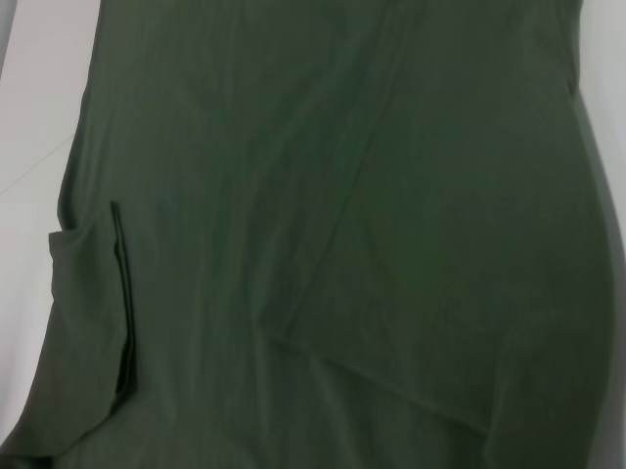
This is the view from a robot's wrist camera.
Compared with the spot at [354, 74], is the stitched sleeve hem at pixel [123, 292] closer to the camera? no
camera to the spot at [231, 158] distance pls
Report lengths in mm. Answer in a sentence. The z-distance from the camera to the spot at [231, 158] is 388 millimeters.
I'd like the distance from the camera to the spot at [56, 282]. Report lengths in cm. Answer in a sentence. The spot at [56, 282] lies at roughly 52.6 centimeters from the camera.
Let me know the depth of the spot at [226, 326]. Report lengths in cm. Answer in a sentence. The z-distance from the camera to the spot at [226, 326] is 34.3 centimeters.
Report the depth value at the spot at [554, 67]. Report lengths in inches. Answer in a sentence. From where the picture was taken, the spot at [554, 67] is about 9.2 inches away.
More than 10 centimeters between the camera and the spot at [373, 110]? yes
